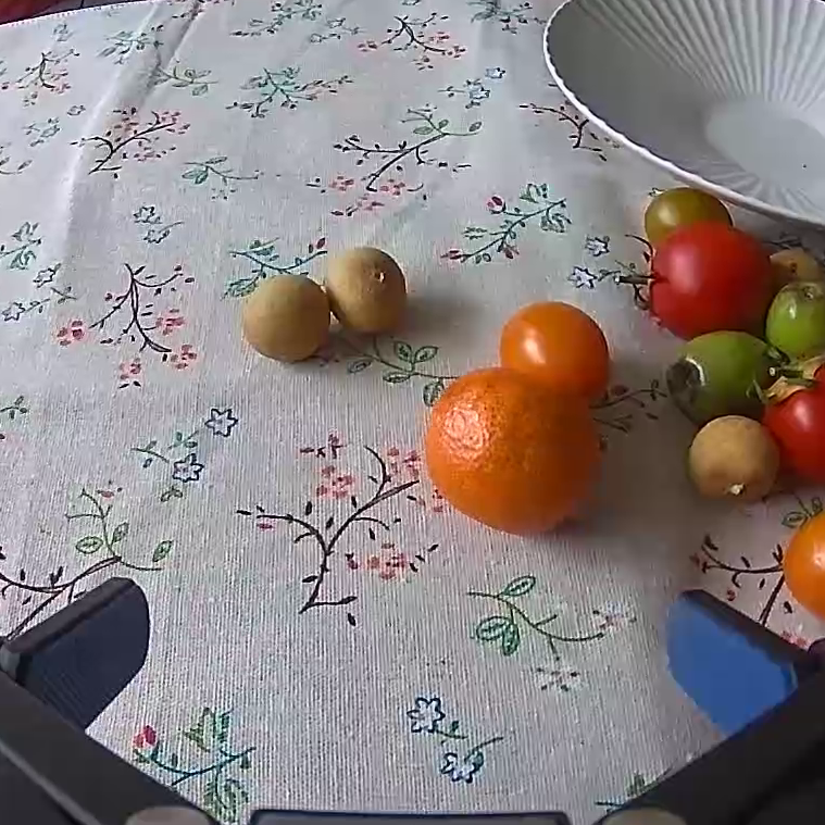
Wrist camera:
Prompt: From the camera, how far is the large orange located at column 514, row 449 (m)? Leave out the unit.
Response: 0.187

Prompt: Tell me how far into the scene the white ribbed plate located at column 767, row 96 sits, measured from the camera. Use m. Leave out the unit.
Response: 0.339

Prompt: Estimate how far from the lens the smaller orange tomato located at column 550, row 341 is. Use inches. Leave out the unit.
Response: 8.6

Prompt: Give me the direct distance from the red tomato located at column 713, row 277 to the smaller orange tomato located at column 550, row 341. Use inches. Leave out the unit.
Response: 2.4

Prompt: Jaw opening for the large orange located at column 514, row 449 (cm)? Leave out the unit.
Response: 4.3

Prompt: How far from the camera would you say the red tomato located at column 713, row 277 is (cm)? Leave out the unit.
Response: 23.5

